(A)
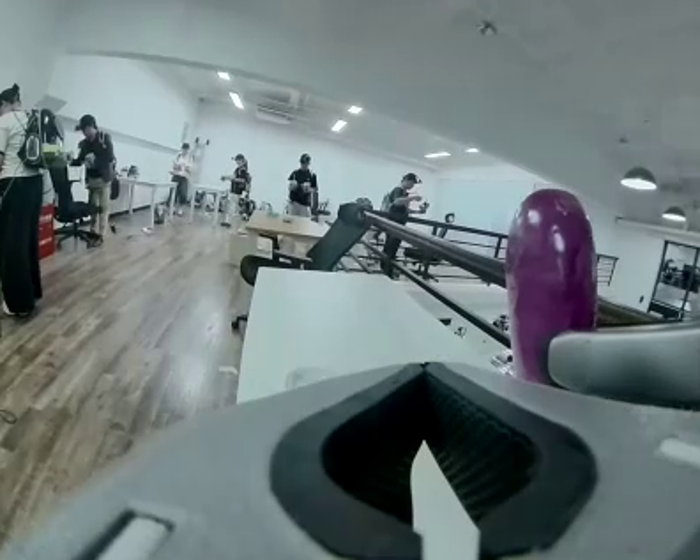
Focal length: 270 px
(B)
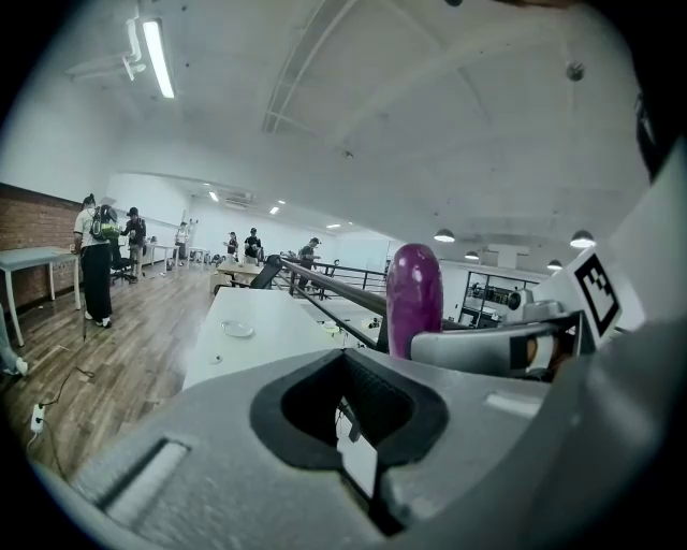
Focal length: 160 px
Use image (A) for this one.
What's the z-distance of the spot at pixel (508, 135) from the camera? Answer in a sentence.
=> Along the camera's viewing axis, the spot at pixel (508, 135) is 10.4 ft out.
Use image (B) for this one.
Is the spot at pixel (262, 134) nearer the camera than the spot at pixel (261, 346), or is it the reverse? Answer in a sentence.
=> In the depth comparison of the spot at pixel (262, 134) and the spot at pixel (261, 346), the closer one is the spot at pixel (261, 346).
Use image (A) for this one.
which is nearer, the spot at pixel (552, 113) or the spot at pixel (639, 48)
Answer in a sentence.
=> When the spot at pixel (552, 113) and the spot at pixel (639, 48) are compared by distance to the camera, the closer is the spot at pixel (639, 48).
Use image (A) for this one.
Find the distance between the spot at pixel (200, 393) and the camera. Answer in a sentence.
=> The camera sees the spot at pixel (200, 393) at a depth of 4.8 ft.
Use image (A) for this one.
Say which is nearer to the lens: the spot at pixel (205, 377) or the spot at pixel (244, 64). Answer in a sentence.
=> Of the two, the spot at pixel (205, 377) and the spot at pixel (244, 64), the one nearest the camera is the spot at pixel (205, 377).
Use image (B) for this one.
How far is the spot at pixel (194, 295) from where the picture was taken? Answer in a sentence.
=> Judging by eye, the spot at pixel (194, 295) is 8.5 ft from the camera.
